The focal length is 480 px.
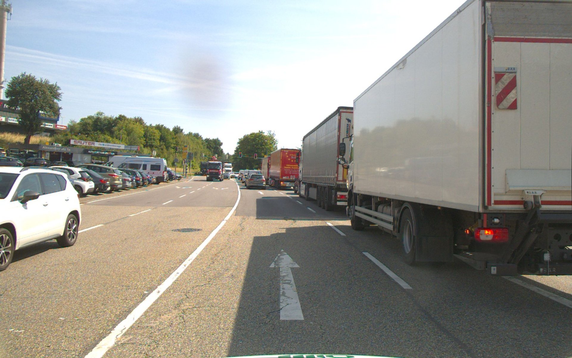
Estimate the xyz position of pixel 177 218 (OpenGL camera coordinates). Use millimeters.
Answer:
(-3833, -1370, -16246)

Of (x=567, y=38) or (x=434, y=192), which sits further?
(x=434, y=192)

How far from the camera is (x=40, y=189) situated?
29.6 feet

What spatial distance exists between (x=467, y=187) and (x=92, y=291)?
198 inches

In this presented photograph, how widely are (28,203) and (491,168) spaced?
293 inches

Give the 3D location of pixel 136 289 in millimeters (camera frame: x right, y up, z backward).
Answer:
(-2046, -1426, -6375)

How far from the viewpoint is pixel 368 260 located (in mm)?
8932

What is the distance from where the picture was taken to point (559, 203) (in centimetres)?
558

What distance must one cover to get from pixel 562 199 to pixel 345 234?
760cm

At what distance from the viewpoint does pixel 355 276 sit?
24.6ft

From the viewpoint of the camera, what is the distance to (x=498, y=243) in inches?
230

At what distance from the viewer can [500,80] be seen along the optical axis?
5094 millimetres

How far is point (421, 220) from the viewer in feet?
27.0

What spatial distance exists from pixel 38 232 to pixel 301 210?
523 inches

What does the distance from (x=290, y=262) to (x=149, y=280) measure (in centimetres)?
265

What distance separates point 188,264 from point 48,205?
3.07 m

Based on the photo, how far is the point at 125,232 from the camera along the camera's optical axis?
492 inches

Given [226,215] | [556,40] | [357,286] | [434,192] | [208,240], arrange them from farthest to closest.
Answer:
[226,215] > [208,240] > [434,192] > [357,286] > [556,40]

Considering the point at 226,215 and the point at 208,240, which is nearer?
the point at 208,240

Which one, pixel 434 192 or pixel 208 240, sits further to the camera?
pixel 208 240

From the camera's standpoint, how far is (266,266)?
820cm

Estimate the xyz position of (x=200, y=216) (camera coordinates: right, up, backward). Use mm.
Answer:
(-3295, -1385, -17537)

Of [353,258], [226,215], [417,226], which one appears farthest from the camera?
[226,215]
